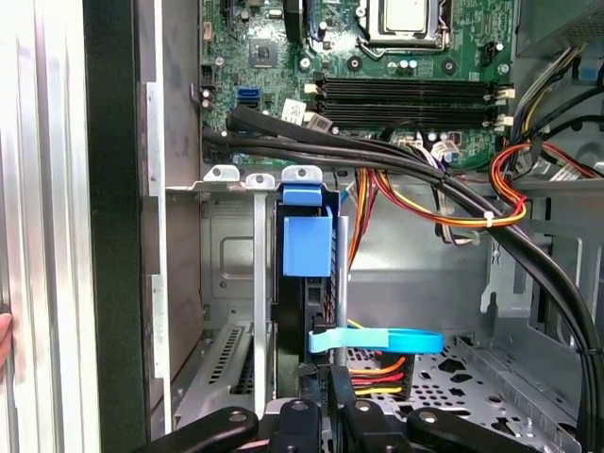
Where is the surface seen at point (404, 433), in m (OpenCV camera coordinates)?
(0.028, 0.056, 0.102)

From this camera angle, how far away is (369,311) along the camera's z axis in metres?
0.325

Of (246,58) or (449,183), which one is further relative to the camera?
(246,58)

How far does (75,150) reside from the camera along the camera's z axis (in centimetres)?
30.9

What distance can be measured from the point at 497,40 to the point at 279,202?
0.821ft

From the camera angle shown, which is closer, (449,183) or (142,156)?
(142,156)

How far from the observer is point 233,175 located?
0.517 feet

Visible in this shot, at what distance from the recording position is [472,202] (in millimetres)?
233

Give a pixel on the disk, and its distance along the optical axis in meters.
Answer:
[308, 282], 0.169 meters

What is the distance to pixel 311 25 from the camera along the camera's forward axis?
0.911 feet

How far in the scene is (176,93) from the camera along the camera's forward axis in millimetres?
233

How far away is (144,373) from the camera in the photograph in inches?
5.90

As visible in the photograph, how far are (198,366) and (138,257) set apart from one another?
0.155 meters

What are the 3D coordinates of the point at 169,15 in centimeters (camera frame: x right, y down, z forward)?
(-7.8, -12.6, 21.6)

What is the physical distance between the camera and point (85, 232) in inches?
12.41

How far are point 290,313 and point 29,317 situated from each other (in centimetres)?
27.7

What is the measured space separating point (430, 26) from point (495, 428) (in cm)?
27.9

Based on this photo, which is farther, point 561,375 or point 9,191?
point 9,191
